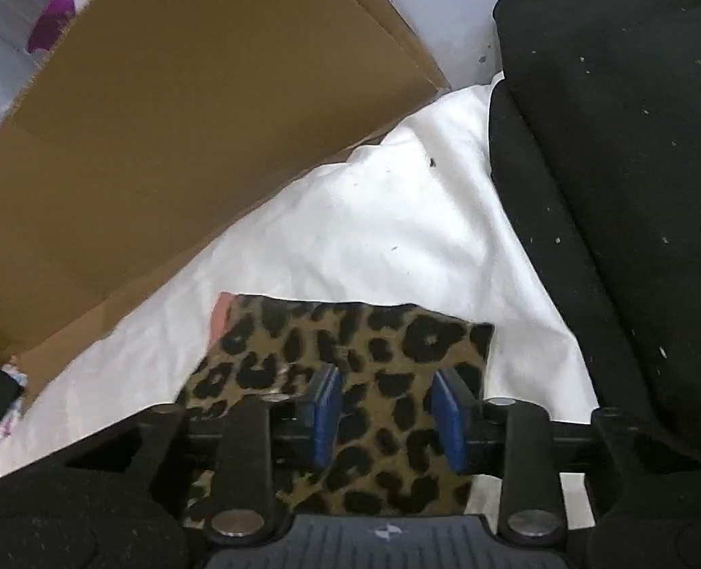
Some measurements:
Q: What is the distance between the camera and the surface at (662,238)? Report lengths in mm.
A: 151 mm
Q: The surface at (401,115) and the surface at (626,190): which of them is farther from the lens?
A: The surface at (401,115)
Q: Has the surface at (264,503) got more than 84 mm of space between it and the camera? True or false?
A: False
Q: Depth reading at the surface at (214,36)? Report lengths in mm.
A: 253 mm
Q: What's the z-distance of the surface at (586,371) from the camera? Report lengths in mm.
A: 175 mm
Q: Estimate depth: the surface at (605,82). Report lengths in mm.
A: 181 mm
